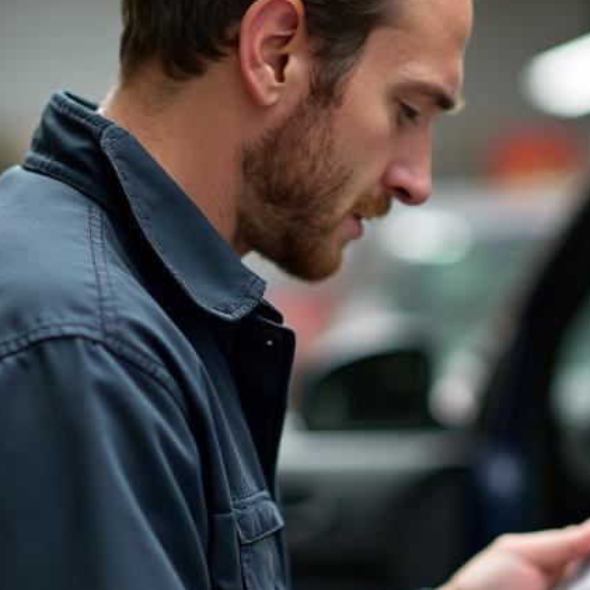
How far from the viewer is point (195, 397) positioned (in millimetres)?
1107

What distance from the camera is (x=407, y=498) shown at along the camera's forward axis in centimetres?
269

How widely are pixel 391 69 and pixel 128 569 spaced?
0.52m

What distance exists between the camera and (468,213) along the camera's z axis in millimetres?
5394

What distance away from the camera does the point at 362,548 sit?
271 centimetres

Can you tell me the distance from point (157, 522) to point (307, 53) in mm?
424

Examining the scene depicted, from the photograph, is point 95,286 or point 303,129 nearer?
point 95,286

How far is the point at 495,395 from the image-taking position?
2.48m

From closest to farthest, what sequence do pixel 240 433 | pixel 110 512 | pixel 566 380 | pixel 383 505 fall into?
pixel 110 512, pixel 240 433, pixel 383 505, pixel 566 380

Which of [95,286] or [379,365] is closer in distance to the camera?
[95,286]

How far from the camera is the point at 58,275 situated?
42.2 inches

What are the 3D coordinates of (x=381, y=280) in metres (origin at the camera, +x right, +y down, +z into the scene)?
(0.29, -0.05, 5.25)

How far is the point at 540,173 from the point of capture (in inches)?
412

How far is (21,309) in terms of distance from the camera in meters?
1.04

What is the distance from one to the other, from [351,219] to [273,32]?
204mm

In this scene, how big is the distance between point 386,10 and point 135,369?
412 millimetres

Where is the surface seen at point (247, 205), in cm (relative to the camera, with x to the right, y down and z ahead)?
(-4, -7, 130)

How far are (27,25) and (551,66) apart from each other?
3.81 m

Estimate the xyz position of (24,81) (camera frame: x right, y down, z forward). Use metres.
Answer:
(-1.93, -1.51, 11.60)

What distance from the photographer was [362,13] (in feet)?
4.19

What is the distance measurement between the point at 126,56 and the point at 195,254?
210 millimetres

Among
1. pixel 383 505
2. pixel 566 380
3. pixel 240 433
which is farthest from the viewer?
pixel 566 380

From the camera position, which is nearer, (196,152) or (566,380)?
(196,152)
